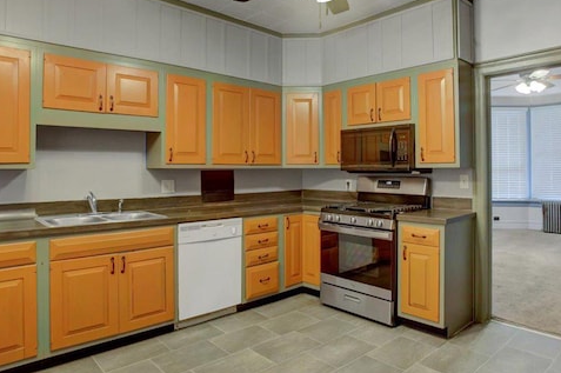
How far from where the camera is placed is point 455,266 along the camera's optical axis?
3.22m

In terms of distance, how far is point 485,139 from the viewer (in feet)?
11.3

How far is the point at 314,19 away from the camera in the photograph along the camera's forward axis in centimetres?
394

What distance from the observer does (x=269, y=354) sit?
111 inches

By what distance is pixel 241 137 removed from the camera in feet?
13.0

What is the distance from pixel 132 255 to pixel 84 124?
1.07 m

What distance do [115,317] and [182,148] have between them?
149 centimetres

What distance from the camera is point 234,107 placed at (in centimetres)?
390

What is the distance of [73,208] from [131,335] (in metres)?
1.13

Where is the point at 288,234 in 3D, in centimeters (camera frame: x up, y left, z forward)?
(-49, -8, 400)

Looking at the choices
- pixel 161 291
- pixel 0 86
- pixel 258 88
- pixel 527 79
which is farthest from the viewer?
pixel 527 79

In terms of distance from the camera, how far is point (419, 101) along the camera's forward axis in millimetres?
3489

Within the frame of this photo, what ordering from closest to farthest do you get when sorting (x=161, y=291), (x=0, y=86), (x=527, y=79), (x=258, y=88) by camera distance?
1. (x=0, y=86)
2. (x=161, y=291)
3. (x=258, y=88)
4. (x=527, y=79)

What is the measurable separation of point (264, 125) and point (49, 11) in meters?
2.12

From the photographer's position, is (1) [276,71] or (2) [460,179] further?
(1) [276,71]

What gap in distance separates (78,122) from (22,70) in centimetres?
49

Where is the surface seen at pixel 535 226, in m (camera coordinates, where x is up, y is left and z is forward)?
(-0.80, -5.12, 7.82)

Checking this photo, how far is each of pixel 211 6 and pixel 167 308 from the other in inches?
107

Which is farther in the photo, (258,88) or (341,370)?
(258,88)

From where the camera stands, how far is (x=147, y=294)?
10.0 ft

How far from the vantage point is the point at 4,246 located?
2.41 meters

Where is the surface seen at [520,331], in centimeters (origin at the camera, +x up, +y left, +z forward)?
(-120, -199, 326)

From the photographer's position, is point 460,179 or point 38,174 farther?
point 460,179
